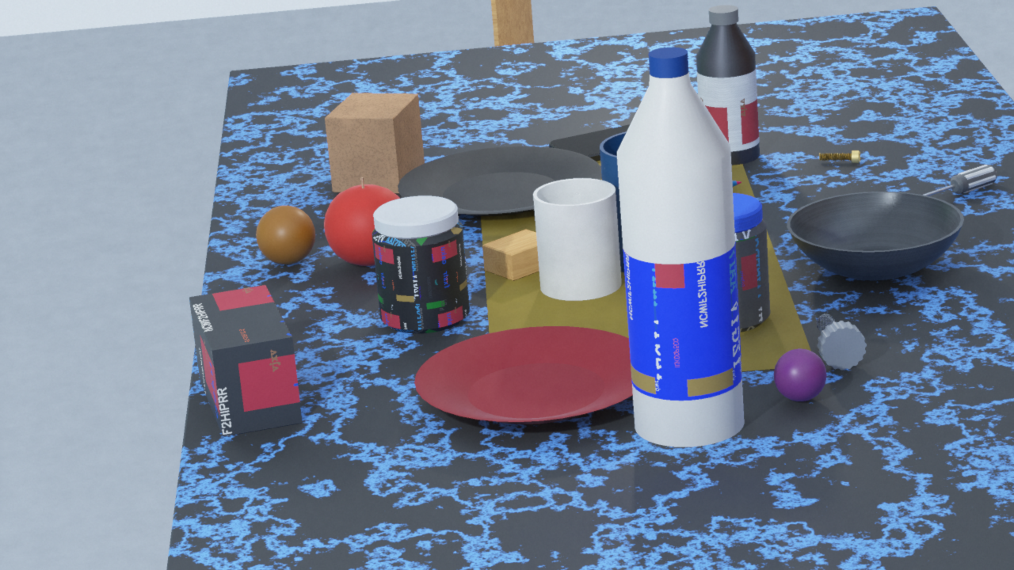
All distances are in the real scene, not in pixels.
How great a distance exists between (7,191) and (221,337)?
3.683 meters

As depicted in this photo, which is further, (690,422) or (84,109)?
(84,109)

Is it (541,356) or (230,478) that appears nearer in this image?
(230,478)

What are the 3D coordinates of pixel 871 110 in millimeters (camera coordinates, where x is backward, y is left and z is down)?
(-2876, -393, -188)

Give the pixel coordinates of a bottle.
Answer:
(730, 83)

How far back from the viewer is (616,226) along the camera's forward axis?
2425 millimetres

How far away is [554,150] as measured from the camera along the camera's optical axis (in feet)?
9.114

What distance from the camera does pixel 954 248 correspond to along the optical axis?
2473 mm

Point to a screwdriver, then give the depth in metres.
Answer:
(970,180), 2.602 metres

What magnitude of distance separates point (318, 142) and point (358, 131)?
0.202 m

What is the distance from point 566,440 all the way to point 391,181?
660 mm

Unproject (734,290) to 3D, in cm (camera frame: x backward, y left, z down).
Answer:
(-209.2, -17.8, 0.4)

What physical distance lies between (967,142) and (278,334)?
2.917 ft

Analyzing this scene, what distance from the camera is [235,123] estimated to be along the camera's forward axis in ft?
9.883

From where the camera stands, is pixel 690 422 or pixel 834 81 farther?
pixel 834 81

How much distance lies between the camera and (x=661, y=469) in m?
2.077

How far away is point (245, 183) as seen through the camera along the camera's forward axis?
281.0 cm

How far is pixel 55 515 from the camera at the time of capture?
4221mm

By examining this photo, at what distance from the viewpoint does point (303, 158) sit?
2.872 m
